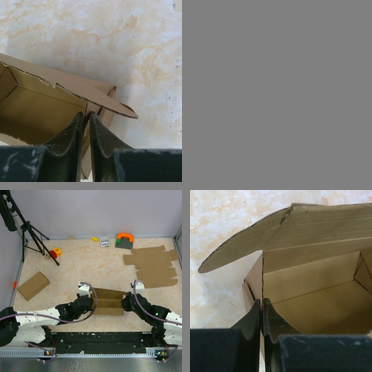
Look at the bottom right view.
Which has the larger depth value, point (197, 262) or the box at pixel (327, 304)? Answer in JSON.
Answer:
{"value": "box at pixel (327, 304)"}
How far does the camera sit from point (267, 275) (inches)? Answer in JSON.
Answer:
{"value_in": 8.0}
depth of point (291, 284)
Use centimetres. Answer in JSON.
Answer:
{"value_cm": 22.5}
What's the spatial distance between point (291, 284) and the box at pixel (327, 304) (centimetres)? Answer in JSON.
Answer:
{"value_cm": 6.0}
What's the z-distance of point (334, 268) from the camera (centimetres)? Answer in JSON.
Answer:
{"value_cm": 24.2}
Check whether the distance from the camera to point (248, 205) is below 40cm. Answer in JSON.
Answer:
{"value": true}
